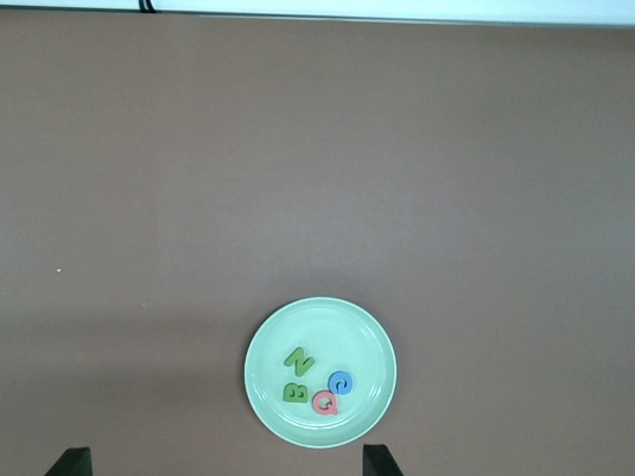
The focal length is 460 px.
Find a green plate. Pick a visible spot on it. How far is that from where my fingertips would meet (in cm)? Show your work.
Where the fingertips would meet: at (227, 454), depth ≈ 16.4 cm
Green plate: at (331, 327), depth ≈ 61.0 cm
Ahead = object depth − fingertip depth = 61.0 − 16.4 = 44.6 cm
Right of the fingertips ≈ 10.9 cm
Down from the fingertips ≈ -0.6 cm
Distance = √(ahead² + right² + down²) = √(44.6² + 10.9² + (-0.6)²) = 45.9 cm
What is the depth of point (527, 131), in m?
0.606
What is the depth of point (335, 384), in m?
0.610
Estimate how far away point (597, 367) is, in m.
0.621
